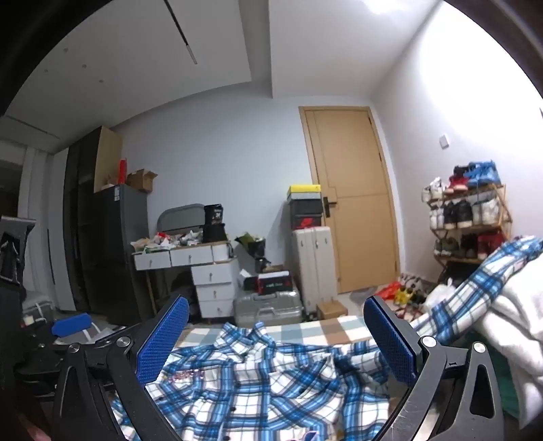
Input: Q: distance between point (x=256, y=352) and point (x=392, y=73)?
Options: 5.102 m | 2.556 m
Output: 2.556 m
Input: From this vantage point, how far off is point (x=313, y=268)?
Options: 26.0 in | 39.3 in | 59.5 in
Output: 59.5 in
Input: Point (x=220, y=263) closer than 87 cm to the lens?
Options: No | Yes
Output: No
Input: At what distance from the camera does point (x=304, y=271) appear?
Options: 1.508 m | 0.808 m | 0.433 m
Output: 1.508 m
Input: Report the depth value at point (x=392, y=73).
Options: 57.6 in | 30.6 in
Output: 57.6 in
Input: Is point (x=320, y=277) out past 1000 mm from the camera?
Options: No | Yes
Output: Yes
